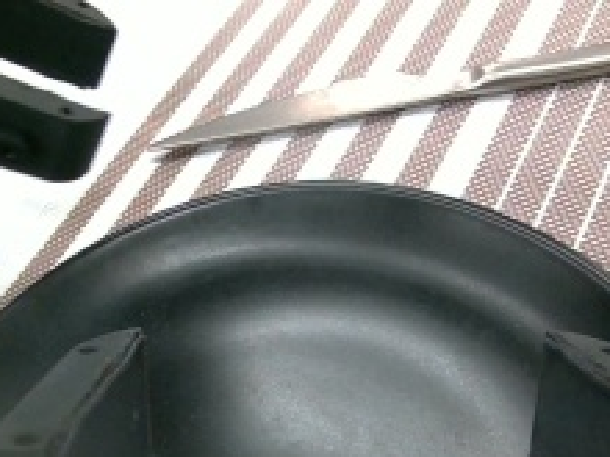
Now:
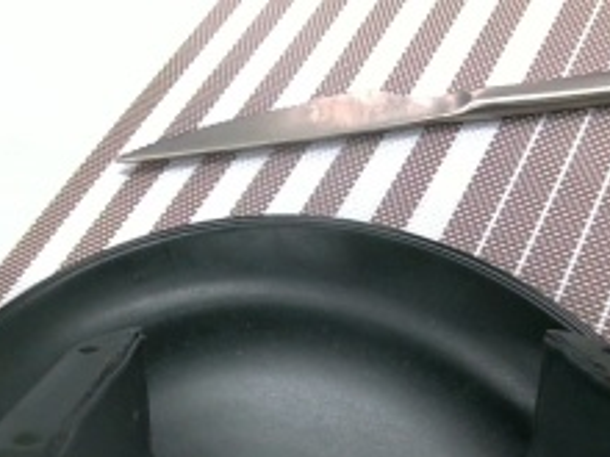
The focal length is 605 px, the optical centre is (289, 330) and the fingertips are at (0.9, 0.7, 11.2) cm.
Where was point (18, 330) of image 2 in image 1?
[59, 297]
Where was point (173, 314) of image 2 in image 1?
[202, 277]
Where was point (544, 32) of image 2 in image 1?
[555, 10]
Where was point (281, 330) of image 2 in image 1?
[308, 289]
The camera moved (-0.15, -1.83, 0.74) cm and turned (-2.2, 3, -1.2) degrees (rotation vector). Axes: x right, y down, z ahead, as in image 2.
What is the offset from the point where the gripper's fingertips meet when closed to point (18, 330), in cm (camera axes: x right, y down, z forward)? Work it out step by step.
In image 1: (59, 297)
Lens distortion: small
Corrected for the turn = (59, 297) rotated by (2.2, -3, 1.2) degrees = (22, 267)
Shift in y = 267 - 330 = -63 px
Pixels from centre = 267 - 330 = -63 px
Depth = (focal length * move down - pixels from centre * move ahead) / shift = (605 * (-1.83) - (-63) * 0.74) / (-63) = (-1107.15 - (-46.62)) / (-63) = -1060.53 / (-63) = 16.8 cm
Right of the camera = (x - centre x) * depth / focal length = (18 - 289) * 16.8 / 605 = -7.5 cm
Down from the camera = (y - centre y) * depth / focal length = (330 - 330) * 16.8 / 605 = 0.0 cm
Offset = (right, down, depth) - fingertips = (-7.5, 0.0, 16.8) - (0.9, 0.7, 11.2) = (-8.4, -0.7, 5.6) cm
Is that point where the fingertips would close? no
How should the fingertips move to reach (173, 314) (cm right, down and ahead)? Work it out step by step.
In image 1: (202, 277)
Lens distortion: small
Corrected for the turn = (202, 277) rotated by (2.2, -3, 1.2) degrees = (170, 251)
Shift in y = 251 - 314 = -63 px
Pixels from centre = 251 - 330 = -79 px
Depth = (focal length * move down - pixels from centre * move ahead) / shift = (605 * (-1.83) - (-79) * 0.74) / (-63) = (-1107.15 - (-58.46)) / (-63) = -1048.69 / (-63) = 16.6 cm
Right of the camera = (x - centre x) * depth / focal length = (173 - 289) * 16.6 / 605 = -3.2 cm
Down from the camera = (y - centre y) * depth / focal length = (314 - 330) * 16.6 / 605 = -0.4 cm
Offset = (right, down, depth) - fingertips = (-3.2, -0.4, 16.6) - (0.9, 0.7, 11.2) = (-4.1, -1.1, 5.4) cm
Is that point where the fingertips would close? no
